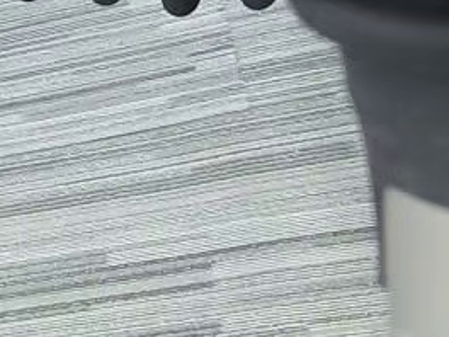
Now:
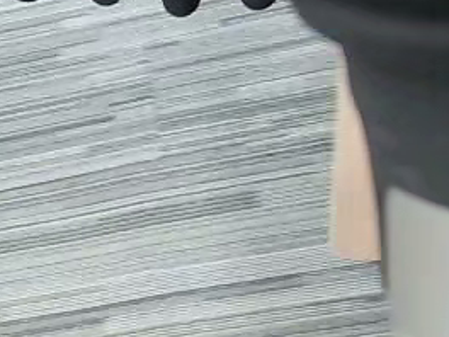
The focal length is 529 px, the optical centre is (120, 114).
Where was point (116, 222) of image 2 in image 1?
[211, 171]
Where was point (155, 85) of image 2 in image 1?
[235, 34]
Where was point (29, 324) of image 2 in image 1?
[137, 268]
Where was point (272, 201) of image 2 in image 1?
hidden
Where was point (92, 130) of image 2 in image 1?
[174, 80]
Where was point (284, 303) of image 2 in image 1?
hidden
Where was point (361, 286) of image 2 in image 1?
out of view
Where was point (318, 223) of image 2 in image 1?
hidden
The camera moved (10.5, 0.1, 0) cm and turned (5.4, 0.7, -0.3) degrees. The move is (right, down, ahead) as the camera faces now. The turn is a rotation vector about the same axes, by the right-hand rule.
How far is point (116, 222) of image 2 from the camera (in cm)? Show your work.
Same point in image 1: (211, 171)
Lens distortion: small
Corrected for the turn = (211, 171) rotated by (-5.4, -0.7, 0.3) degrees = (205, 222)
Parallax in x = 205 - 116 = 89 px
Pixels from centre = 205 - 120 = 85 px
Depth = (focal length * move right - pixels from centre * move ahead) / parallax = (529 * 10.5 - 85 * 0) / 89 = (5554.5 - 0) / 89 = 5554.5 / 89 = 62.4 cm
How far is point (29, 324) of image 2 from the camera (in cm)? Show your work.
Same point in image 1: (137, 268)
Lens distortion: small
Corrected for the turn = (137, 268) rotated by (-5.4, -0.7, 0.3) degrees = (130, 324)
Parallax in x = 130 - 29 = 101 px
Pixels from centre = 130 - 120 = 10 px
Depth = (focal length * move right - pixels from centre * move ahead) / parallax = (529 * 10.5 - 10 * 0) / 101 = (5554.5 - 0) / 101 = 5554.5 / 101 = 55.0 cm
